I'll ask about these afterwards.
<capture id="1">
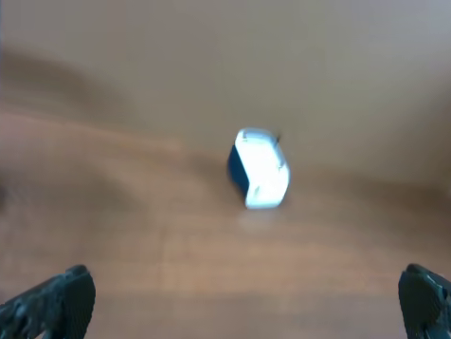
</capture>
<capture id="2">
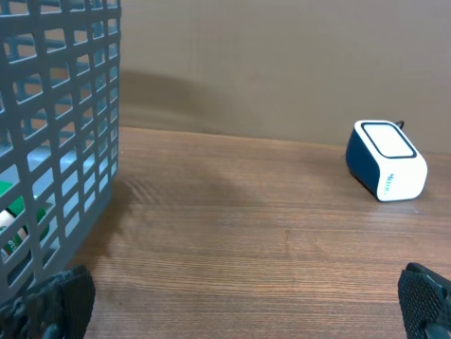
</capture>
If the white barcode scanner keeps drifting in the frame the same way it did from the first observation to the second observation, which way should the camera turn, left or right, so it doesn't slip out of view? right
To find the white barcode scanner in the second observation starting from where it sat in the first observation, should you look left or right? right
